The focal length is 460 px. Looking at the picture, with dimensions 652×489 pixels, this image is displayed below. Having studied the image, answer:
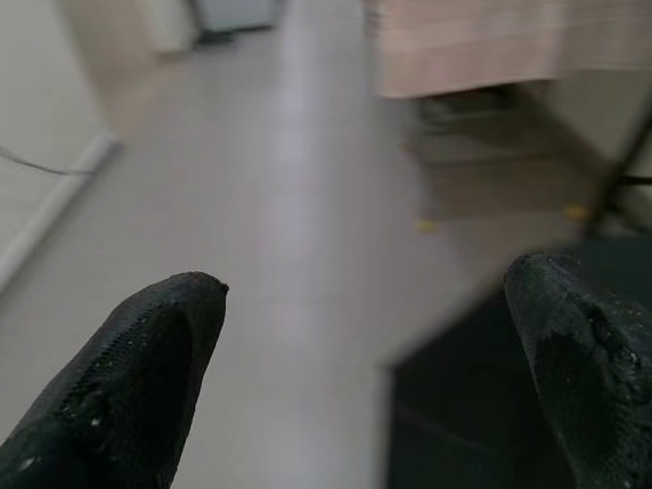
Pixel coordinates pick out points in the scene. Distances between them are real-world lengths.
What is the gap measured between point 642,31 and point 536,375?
3.503ft

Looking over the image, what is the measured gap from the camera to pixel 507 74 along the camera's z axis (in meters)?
0.91

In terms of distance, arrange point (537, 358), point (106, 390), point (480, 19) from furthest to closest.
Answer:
point (480, 19), point (537, 358), point (106, 390)

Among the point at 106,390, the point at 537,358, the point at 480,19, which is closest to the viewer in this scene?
the point at 106,390

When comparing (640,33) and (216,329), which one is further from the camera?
(640,33)

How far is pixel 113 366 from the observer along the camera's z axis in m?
0.07

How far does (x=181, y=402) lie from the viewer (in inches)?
3.10

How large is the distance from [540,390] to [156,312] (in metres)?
0.07

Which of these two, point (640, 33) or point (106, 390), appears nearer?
point (106, 390)

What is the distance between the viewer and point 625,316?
0.230ft

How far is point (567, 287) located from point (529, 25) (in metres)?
0.95

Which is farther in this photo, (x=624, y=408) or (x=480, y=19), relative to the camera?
(x=480, y=19)

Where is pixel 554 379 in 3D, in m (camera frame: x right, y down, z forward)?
(0.040, 0.023, 0.081)

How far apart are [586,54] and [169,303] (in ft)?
3.45

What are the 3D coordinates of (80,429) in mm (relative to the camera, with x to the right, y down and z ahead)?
(-31, 23, 59)

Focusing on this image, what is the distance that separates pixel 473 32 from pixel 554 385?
36.46 inches

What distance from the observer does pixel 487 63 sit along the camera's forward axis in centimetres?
89.9

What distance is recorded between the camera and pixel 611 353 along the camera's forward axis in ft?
0.22

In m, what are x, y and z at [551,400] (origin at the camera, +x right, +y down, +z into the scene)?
(0.040, 0.028, 0.082)

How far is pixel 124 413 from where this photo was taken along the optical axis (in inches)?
2.55

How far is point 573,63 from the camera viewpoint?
0.91m

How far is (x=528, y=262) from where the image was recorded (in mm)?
96
